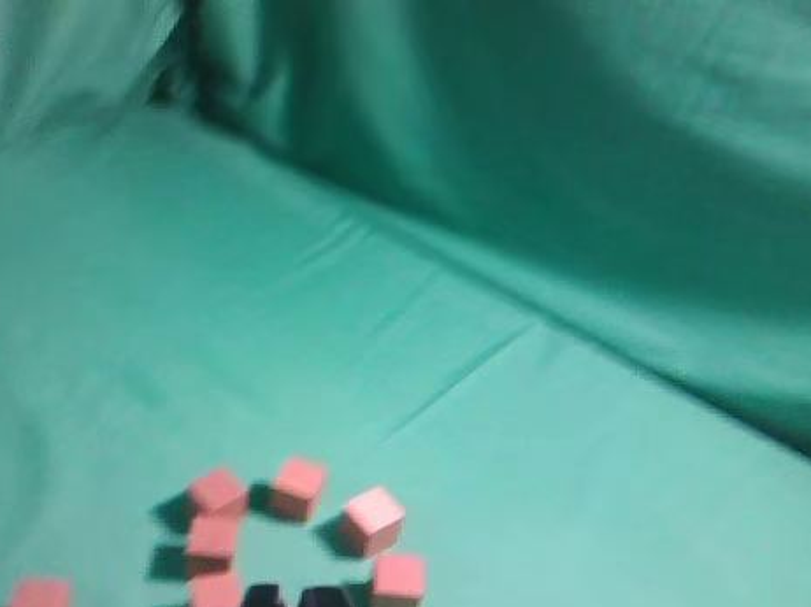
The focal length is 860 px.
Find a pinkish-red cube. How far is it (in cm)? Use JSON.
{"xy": [373, 516], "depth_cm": 59.0}
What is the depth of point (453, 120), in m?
0.880
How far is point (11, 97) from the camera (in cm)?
101.1
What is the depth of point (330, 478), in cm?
65.6
